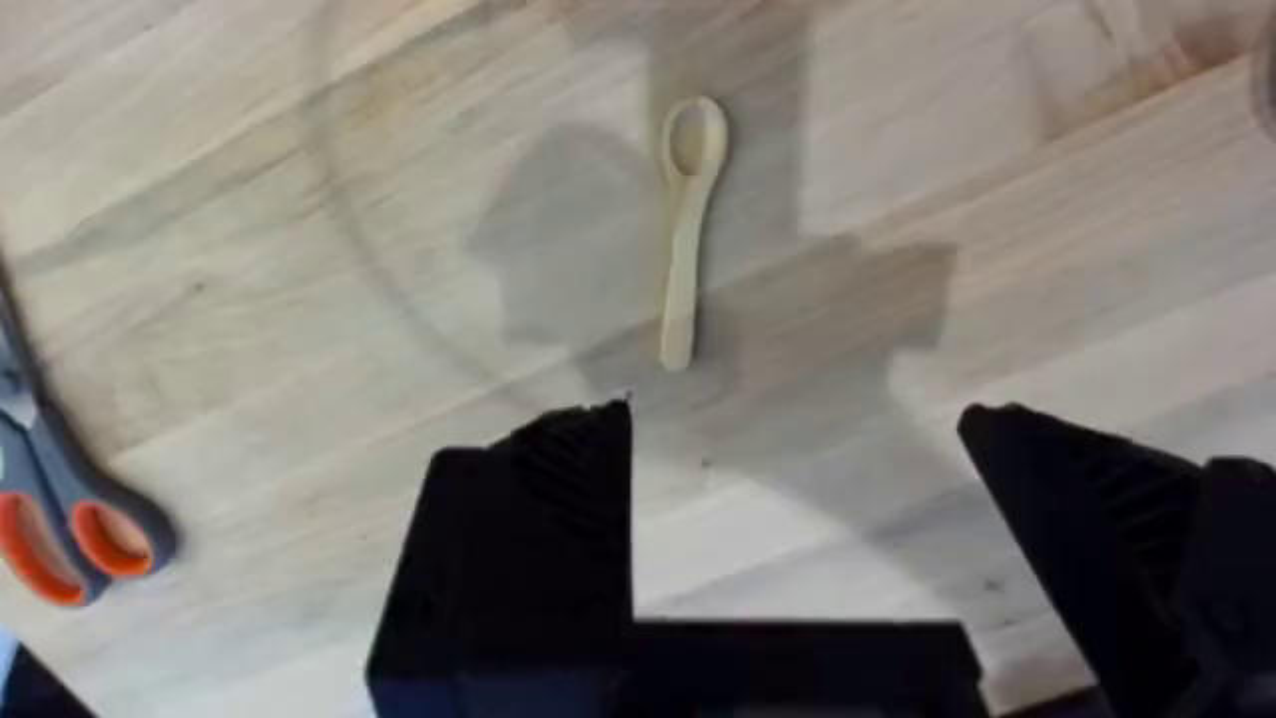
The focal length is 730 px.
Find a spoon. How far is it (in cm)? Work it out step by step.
Location: (686, 220)
Endpoints: (692, 358), (695, 96)
Size in pixels = √((695 - 692)² + (358 - 96)²) = 262 px
Physical size ≈ 10.7 cm
Distance = focal length × physical size / size in pixels = 730 × 10.7 / 262 = 29.8 cm
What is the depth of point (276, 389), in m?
0.327
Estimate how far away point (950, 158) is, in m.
0.285
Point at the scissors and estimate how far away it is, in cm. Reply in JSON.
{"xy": [60, 509], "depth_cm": 33.9}
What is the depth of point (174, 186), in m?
0.293
